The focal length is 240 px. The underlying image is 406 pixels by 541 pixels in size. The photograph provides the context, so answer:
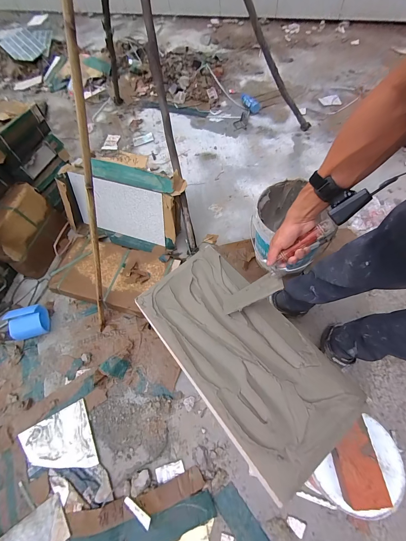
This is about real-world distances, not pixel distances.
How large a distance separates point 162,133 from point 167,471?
6.705ft

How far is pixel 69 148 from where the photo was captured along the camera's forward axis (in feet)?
5.757

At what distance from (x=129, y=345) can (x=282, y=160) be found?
1.494 metres

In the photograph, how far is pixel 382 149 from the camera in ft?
1.197

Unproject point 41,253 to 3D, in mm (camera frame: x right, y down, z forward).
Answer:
(-860, -89, 1259)

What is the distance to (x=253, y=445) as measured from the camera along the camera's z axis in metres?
0.534

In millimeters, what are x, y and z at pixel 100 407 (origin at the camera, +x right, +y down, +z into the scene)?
(-431, 580, 999)

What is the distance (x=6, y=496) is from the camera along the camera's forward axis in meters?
0.893

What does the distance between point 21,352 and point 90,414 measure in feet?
1.524

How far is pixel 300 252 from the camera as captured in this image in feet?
1.744

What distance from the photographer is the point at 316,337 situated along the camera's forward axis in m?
1.066

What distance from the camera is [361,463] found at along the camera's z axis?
0.591 metres

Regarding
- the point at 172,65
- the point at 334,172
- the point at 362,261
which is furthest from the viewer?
the point at 172,65

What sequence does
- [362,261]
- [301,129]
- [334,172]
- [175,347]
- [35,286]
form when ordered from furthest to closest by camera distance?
[301,129], [35,286], [175,347], [362,261], [334,172]

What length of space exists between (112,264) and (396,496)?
4.310 ft

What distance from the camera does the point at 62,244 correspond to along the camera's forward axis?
1.358m

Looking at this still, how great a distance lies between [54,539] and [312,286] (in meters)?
1.270

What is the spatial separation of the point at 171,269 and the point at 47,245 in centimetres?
68.9

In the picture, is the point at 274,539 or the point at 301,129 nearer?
the point at 274,539

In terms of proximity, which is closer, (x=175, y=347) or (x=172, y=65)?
(x=175, y=347)

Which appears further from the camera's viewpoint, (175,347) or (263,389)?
(175,347)

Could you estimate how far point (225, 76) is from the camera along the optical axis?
201.6cm

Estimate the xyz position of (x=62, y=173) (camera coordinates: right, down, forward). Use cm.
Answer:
(-72.8, -50.2, 122.3)
